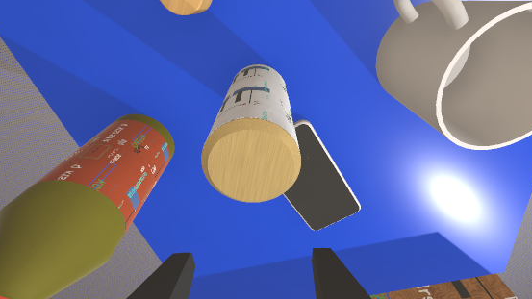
### How far should you strafe to line up with the mug located at (492, 71)? [centimetres]
18.7 cm to the right.

### I need the distance between the fingertips and the can located at (253, 138). [centimetres]
5.5 cm.

### Would the mug located at (492, 71) remain out ahead of the end effector after it moves 10 cm forward? Reply YES or NO.
YES.

### How far in front of the tool tip does the bottle located at (65, 226) sit along the tool axis, ignoring sideways offset? [centimetres]
4.6 cm.

